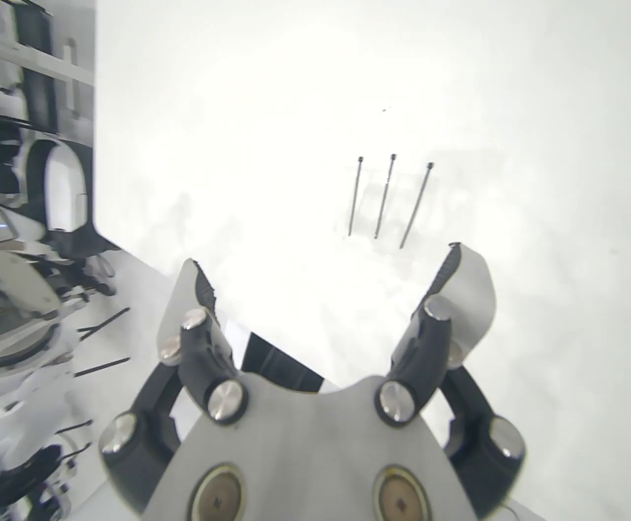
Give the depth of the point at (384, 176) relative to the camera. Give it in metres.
0.256 metres
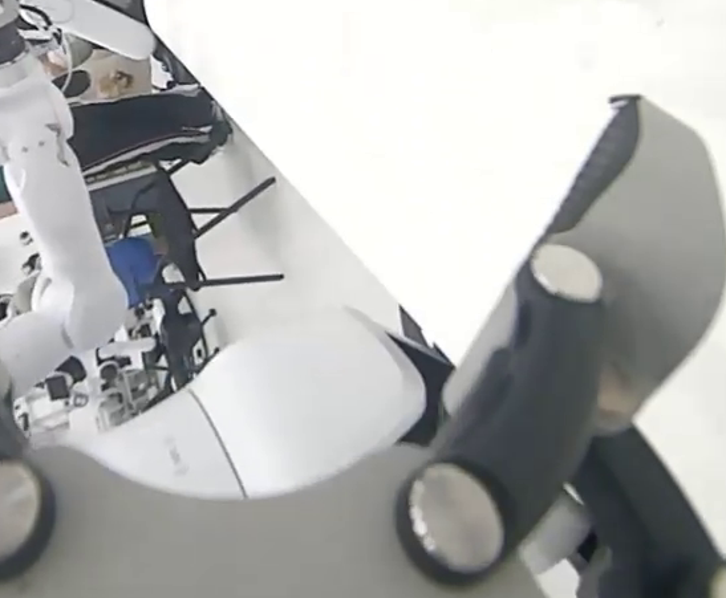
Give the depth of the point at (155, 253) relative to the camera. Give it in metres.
3.027 metres
